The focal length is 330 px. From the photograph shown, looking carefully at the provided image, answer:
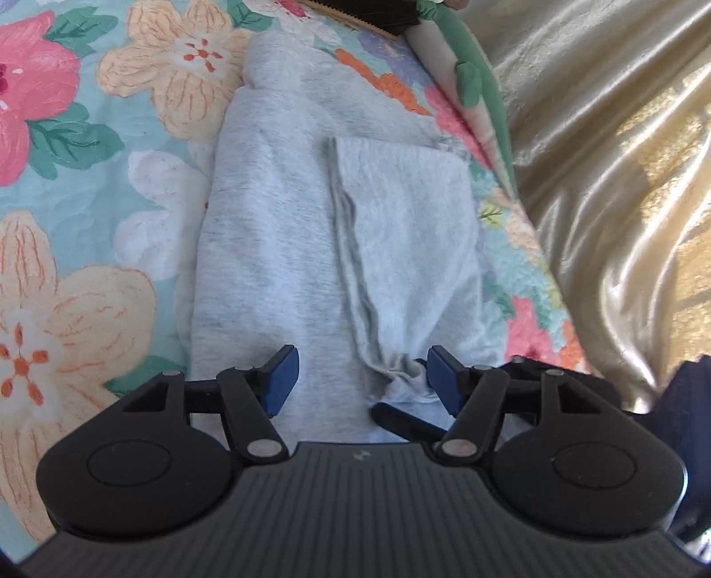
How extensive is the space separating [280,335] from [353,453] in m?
0.11

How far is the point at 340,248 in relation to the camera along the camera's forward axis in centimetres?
20.2

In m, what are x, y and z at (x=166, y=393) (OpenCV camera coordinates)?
(-0.057, 0.034, 0.082)

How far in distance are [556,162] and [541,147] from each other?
2.01 inches

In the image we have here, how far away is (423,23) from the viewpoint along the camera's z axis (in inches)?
16.04

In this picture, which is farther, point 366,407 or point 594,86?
point 594,86

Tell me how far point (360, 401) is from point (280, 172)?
0.14 meters

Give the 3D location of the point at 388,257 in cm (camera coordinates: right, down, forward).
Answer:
(1.9, -1.3, 21.8)

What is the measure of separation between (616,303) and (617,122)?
1.293 ft

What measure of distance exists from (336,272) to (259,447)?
0.14 m

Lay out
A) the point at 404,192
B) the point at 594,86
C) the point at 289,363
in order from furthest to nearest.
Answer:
the point at 594,86, the point at 404,192, the point at 289,363

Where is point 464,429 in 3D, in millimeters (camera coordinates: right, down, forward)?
(24, 34, 67)

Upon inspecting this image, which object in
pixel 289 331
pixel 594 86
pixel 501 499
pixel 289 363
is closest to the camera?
pixel 501 499

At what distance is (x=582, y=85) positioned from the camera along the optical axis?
537 millimetres

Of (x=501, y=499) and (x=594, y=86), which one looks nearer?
(x=501, y=499)

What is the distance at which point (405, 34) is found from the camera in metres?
0.45

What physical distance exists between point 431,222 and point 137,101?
23.2cm

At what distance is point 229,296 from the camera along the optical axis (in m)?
0.15

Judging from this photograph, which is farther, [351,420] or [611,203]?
[611,203]

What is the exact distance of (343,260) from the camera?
0.20m

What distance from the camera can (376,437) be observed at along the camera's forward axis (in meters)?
0.18

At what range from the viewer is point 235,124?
180mm

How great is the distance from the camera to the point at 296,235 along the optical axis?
0.19 metres
